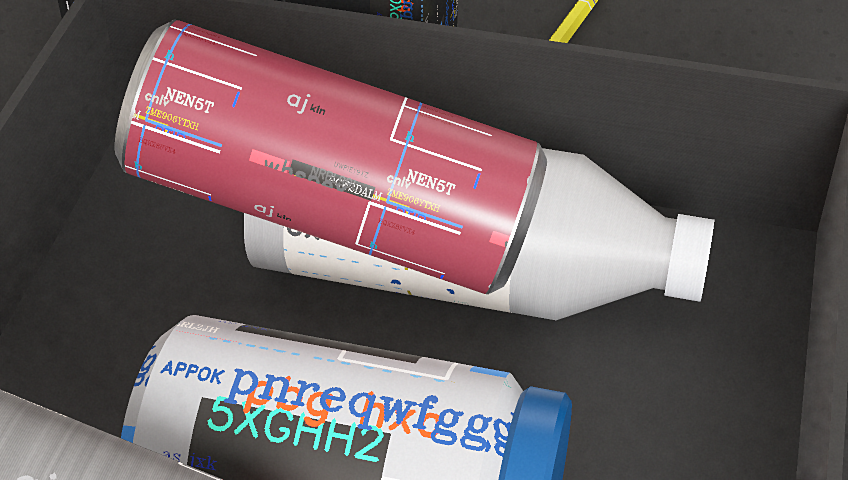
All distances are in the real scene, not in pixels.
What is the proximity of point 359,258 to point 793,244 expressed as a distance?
176 mm

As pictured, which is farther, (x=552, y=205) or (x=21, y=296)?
(x=21, y=296)

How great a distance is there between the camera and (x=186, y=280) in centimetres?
58.7

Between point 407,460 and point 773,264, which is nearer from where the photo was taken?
point 407,460

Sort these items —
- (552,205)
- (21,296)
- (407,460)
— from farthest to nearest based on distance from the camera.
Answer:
(21,296)
(552,205)
(407,460)

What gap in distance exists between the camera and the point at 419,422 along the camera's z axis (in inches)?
17.57

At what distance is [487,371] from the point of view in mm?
469

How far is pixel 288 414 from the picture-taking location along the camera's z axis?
0.45m

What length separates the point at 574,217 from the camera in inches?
20.89

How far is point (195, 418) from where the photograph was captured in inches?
17.81

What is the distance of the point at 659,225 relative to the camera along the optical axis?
1.785 ft

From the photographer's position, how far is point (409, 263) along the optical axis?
0.50 metres

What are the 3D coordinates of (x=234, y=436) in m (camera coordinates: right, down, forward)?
(-0.056, 0.058, 0.450)

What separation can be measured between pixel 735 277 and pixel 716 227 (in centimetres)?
2.7

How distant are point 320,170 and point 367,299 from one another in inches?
4.37

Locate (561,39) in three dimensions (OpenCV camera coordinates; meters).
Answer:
(0.062, -0.090, 0.683)

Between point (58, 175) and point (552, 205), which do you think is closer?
point (552, 205)

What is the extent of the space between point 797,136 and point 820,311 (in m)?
0.07

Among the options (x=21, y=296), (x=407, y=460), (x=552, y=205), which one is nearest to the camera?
(x=407, y=460)

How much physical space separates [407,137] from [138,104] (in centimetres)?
8.5

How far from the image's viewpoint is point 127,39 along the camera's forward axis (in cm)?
61.9

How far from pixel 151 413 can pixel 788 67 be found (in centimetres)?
35.6

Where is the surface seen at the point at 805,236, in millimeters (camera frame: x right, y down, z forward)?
(150, -1, 602)
